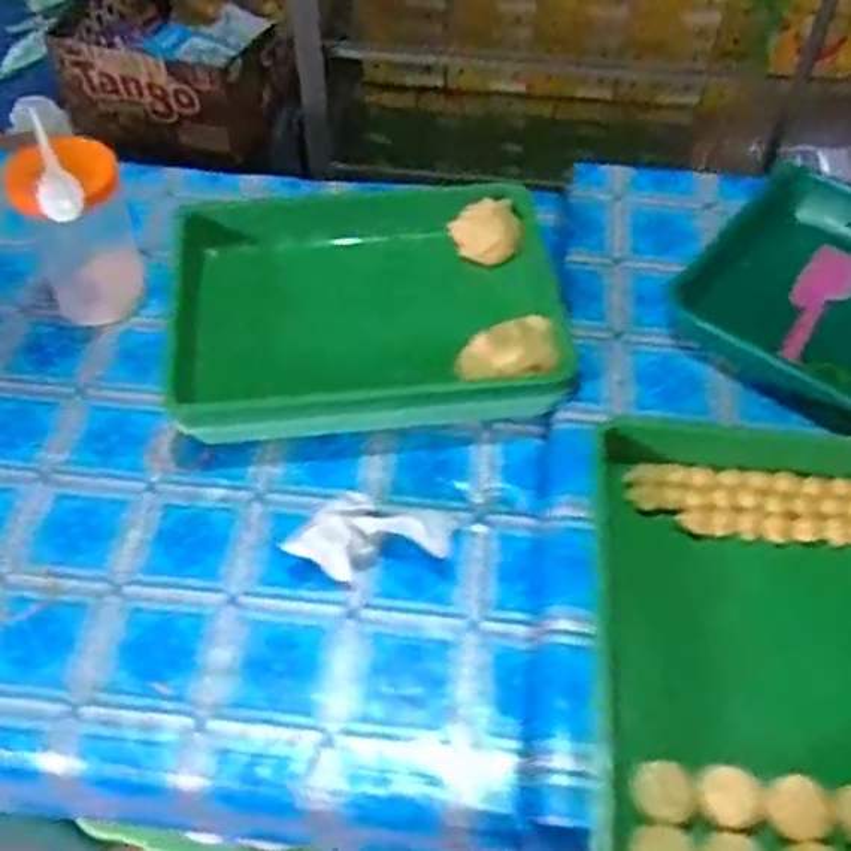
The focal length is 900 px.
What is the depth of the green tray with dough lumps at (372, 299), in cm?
87.1
